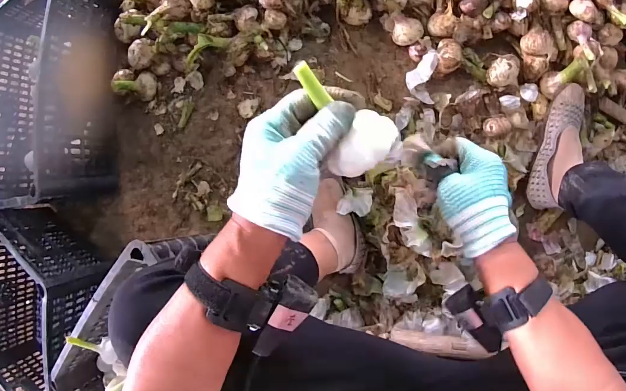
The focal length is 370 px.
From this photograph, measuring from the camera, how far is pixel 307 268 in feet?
1.49

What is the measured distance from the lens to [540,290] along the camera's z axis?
0.815 feet

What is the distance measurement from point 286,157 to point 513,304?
0.695ft

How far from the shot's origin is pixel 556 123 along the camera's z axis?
0.49m

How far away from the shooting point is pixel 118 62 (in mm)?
665

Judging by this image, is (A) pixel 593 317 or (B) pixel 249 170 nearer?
(B) pixel 249 170

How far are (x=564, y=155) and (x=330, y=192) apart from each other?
0.38 meters

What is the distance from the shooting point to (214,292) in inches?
9.58

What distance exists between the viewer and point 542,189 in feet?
1.65

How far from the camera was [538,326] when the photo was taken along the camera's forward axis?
0.24 meters

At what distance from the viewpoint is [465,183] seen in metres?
0.29

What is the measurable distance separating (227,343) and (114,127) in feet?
1.88

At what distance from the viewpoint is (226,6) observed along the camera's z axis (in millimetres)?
550

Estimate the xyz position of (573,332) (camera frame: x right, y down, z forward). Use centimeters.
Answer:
(20.4, 11.7, 22.6)

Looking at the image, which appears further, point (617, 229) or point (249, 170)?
point (617, 229)

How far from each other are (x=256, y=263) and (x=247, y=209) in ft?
0.14

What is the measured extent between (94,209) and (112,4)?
42.9 centimetres

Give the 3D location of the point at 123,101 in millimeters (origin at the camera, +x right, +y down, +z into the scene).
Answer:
(-403, -185, 674)

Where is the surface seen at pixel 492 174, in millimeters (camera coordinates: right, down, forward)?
(151, -17, 284)

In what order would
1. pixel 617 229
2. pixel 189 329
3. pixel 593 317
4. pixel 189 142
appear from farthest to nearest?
pixel 189 142 > pixel 617 229 > pixel 593 317 > pixel 189 329

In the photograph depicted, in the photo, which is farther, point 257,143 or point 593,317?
point 593,317

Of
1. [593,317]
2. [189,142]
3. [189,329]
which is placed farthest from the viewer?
[189,142]

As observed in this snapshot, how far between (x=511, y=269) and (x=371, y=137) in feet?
0.52
